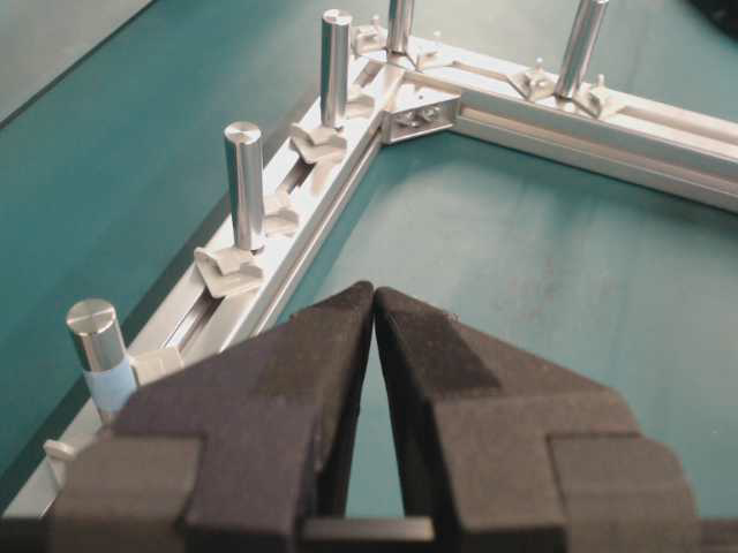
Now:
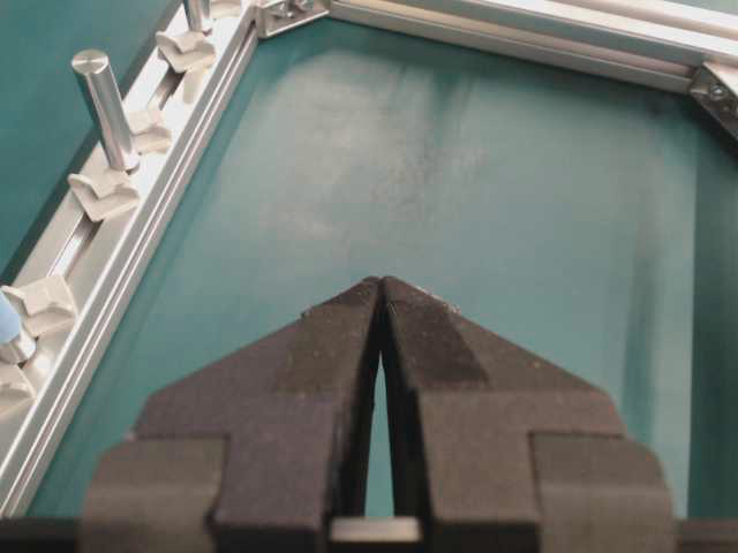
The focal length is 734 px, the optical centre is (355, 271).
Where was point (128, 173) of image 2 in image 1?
[253, 253]
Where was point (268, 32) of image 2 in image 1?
[392, 139]
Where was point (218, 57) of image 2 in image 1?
[348, 153]
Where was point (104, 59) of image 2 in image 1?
[255, 132]
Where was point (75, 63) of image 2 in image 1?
[229, 132]
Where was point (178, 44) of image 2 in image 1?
[311, 136]
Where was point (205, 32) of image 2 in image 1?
[337, 129]
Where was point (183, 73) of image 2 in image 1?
[313, 164]
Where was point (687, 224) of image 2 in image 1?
out of view
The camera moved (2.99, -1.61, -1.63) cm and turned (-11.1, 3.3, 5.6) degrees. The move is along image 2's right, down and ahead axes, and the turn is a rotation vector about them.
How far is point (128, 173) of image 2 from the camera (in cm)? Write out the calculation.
Same point in image 1: (253, 253)
Lens distortion: small
Corrected for the turn = (253, 253) rotated by (11.1, -3.3, -5.6) degrees = (198, 120)
Shift in x = 198 - 128 = 70 px
Pixels from centre = 198 - 355 = -157 px
Depth = (focal length * move right - pixels from centre * move ahead) / shift = (734 * 2.99 - (-157) * (-1.63)) / 70 = (2194.66 - 255.91) / 70 = 1938.75 / 70 = 27.7 cm
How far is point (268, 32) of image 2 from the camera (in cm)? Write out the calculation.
Same point in image 1: (392, 139)
Lens distortion: small
Corrected for the turn = (392, 139) rotated by (11.1, -3.3, -5.6) degrees = (330, -16)
Shift in x = 330 - 268 = 62 px
Pixels from centre = 330 - 355 = -25 px
Depth = (focal length * move right - pixels from centre * move ahead) / shift = (734 * 2.99 - (-25) * (-1.63)) / 62 = (2194.66 - 40.75) / 62 = 2153.91 / 62 = 34.7 cm
